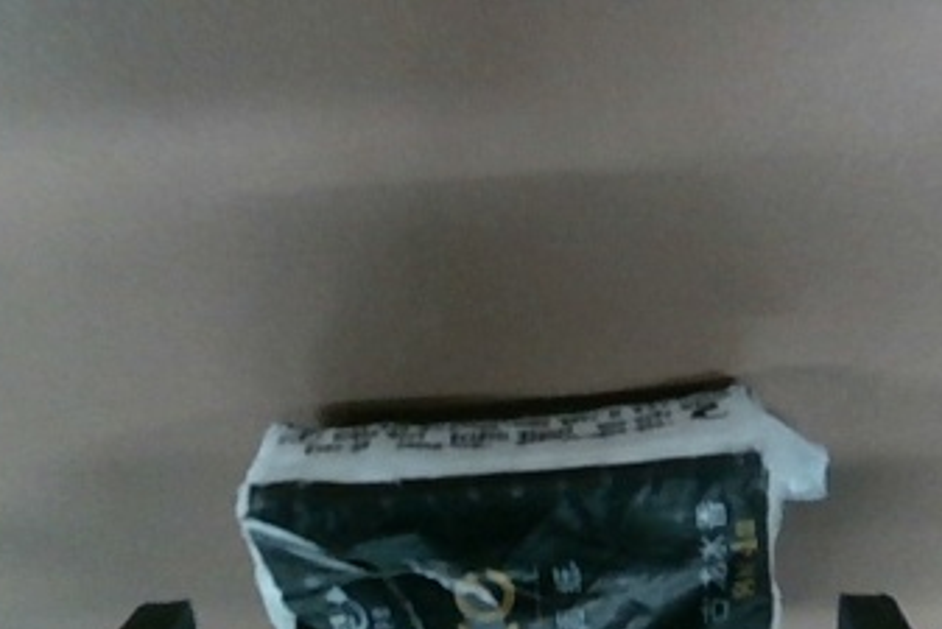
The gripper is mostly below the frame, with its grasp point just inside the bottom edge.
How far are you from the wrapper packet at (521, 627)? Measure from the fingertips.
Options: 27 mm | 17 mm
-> 17 mm
